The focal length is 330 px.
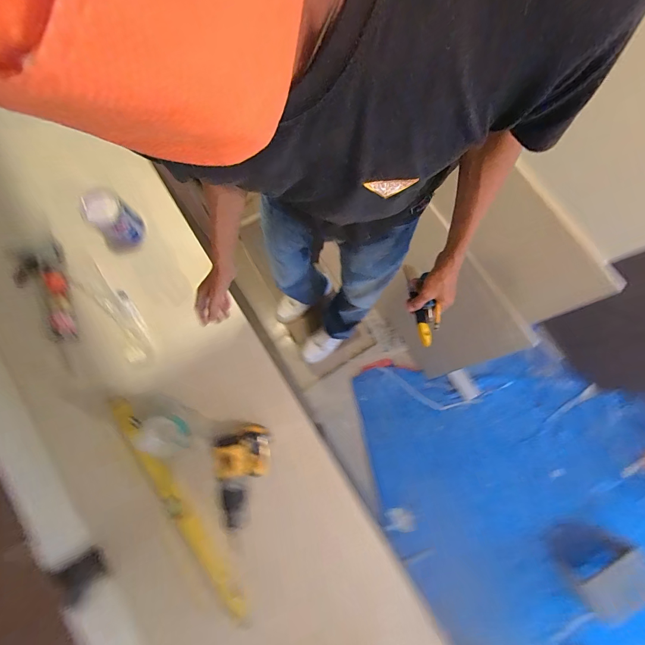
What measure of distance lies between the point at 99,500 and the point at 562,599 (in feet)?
6.395

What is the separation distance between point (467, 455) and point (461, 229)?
152.8 centimetres

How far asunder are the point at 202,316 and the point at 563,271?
993 millimetres

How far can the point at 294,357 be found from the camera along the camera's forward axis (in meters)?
1.843

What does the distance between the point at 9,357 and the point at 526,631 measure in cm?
222.9

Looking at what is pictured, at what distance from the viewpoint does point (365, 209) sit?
1.153ft

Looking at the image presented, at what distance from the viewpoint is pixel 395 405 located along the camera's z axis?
69.99 inches

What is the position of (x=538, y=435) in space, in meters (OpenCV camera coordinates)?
(1.094, 0.575, 1.680)

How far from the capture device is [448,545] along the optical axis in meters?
1.595

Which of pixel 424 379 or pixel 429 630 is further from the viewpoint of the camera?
pixel 424 379

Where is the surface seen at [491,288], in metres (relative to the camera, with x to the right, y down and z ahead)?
(0.595, -0.119, 1.167)

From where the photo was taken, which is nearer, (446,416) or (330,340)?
(330,340)

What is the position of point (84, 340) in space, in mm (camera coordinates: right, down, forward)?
(-648, 49, 902)

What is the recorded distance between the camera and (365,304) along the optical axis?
0.949 m

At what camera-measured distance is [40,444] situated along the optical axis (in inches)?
33.64

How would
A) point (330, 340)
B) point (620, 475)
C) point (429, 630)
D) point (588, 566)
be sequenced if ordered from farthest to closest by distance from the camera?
point (620, 475), point (588, 566), point (330, 340), point (429, 630)

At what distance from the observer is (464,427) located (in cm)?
172.8

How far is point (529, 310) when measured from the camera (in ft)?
3.518

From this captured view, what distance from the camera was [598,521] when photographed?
161.0 cm

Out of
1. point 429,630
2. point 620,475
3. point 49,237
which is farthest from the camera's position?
point 620,475

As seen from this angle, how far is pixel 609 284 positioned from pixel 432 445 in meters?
1.157

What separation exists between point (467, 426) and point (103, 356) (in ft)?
5.400
